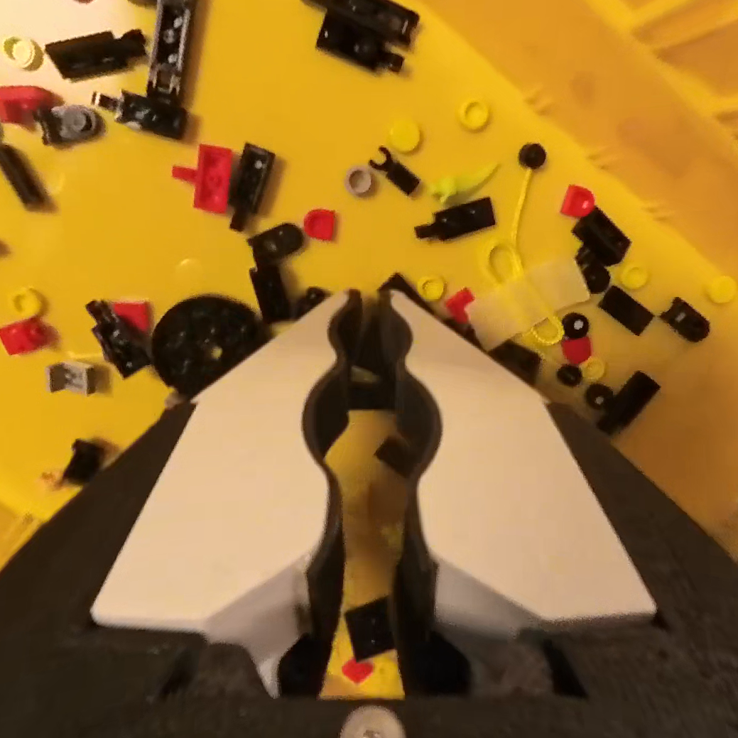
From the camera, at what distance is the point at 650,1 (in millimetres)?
94

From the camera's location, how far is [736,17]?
0.271 feet

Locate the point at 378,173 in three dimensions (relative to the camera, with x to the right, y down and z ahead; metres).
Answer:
(0.003, -0.053, 0.152)

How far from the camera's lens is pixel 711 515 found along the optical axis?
0.463 feet

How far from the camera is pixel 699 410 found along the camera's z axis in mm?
160

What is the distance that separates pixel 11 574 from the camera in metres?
0.070

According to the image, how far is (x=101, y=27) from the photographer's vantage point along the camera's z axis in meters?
0.138

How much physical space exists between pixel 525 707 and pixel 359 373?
4.79 inches

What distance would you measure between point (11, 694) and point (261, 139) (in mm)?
129

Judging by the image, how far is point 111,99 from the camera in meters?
0.138

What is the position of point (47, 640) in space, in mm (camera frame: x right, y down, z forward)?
(-34, 29, 63)

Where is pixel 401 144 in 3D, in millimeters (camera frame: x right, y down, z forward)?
(9, -59, 148)

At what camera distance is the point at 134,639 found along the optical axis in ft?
0.209

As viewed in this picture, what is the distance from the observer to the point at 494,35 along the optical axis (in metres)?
0.132
